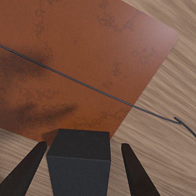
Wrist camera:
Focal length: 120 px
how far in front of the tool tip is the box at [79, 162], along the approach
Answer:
49 millimetres.
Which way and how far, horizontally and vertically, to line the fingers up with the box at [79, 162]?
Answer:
14 millimetres left, then 84 millimetres down.
